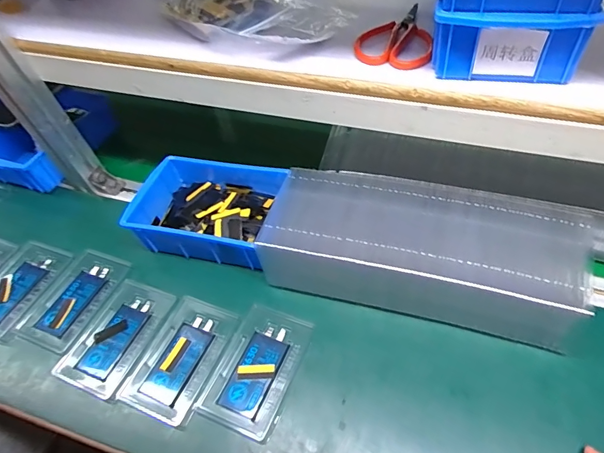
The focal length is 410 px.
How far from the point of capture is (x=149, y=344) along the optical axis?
48.8cm

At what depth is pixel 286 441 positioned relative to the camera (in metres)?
0.408

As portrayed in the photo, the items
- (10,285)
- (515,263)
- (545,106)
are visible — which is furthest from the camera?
(10,285)

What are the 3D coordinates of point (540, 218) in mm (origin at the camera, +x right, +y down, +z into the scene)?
(261, -9, 428)

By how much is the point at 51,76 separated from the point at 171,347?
37.9cm

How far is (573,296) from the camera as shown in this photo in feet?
1.223

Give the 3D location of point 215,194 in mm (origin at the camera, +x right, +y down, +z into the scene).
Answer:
(-124, -47, 607)

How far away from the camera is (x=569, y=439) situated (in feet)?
1.232

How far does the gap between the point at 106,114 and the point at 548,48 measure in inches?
26.61

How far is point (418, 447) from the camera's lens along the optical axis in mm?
393

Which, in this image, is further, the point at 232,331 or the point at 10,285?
the point at 10,285

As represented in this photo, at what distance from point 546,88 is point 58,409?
589mm

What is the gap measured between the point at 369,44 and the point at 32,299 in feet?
1.677

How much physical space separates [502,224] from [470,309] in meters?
0.100

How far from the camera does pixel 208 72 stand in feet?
1.478

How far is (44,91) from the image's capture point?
55.6cm

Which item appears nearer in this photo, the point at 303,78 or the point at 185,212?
the point at 303,78

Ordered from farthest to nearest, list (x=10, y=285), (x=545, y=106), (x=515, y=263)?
(x=10, y=285) > (x=515, y=263) > (x=545, y=106)

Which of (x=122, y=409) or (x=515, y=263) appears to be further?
(x=122, y=409)

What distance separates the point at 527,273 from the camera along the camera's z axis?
390mm

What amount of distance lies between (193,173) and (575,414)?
561mm

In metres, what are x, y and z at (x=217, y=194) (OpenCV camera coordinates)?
(-0.120, -0.047, 0.608)

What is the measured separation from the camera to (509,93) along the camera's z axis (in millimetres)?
361
